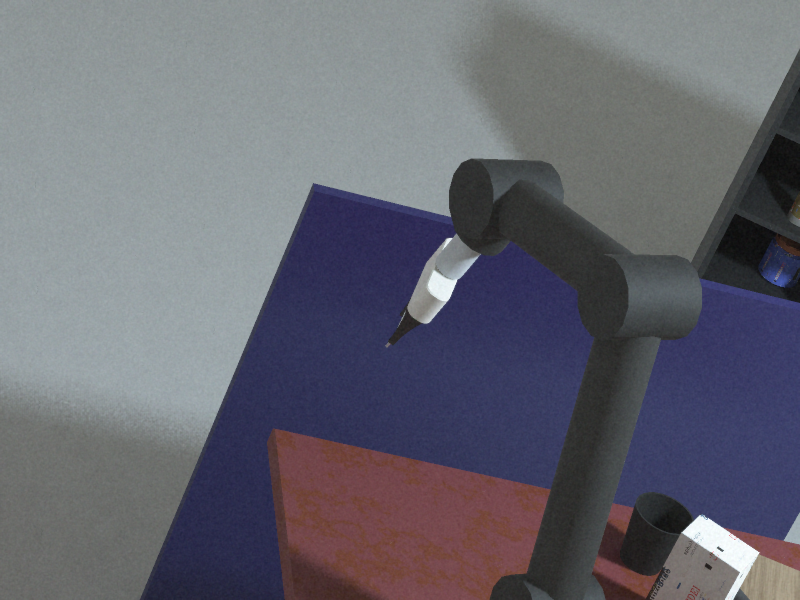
depth reading for the cup at (653, 532) ... 4.11 metres.
measured depth of the point at (664, 589) ... 4.03 metres.
the point at (489, 495) z-depth ... 4.18 metres.
nearer item, the point at (575, 492) vs the point at (770, 128) ... The point at (575, 492).
the point at (497, 239) depth value ... 3.93 metres.
real distance the cup at (653, 532) to the point at (628, 543) ... 0.06 metres.
depth of the point at (681, 314) ... 3.63 metres.
